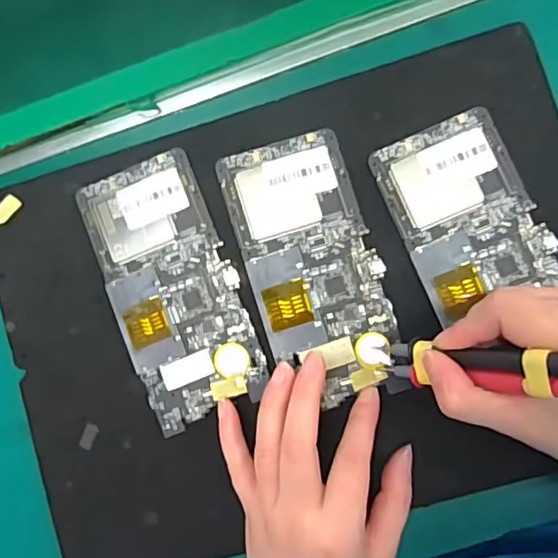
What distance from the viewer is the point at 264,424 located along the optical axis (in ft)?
0.97

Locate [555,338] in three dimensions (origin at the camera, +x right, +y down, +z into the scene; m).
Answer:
(0.115, 0.025, 0.237)

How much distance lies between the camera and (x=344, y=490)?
28.2 cm

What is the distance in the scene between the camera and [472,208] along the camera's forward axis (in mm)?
323

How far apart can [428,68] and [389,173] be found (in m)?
0.07

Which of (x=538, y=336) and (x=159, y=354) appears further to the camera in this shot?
(x=159, y=354)

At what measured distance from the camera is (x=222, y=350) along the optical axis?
32.8 cm

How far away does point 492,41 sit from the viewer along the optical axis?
0.33 m

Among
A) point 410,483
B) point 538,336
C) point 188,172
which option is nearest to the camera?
point 538,336

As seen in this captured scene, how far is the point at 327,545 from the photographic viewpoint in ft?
0.90

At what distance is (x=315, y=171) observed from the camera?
1.082ft

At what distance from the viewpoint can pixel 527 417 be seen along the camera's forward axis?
10.12 inches

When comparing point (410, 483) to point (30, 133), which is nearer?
point (410, 483)

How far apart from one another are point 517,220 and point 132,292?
0.22 m

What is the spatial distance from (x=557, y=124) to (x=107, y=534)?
35.5cm

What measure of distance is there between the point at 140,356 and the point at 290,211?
0.396 ft

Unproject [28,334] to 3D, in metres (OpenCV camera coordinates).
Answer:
(-0.153, 0.034, 0.348)

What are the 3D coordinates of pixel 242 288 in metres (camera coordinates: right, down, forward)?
(-0.021, 0.005, 0.330)

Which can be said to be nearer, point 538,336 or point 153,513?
point 538,336

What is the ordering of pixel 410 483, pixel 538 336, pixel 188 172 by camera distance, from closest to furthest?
pixel 538 336, pixel 410 483, pixel 188 172

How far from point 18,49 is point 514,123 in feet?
1.01

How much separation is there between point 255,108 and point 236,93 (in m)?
0.02

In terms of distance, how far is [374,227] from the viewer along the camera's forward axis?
12.98 inches
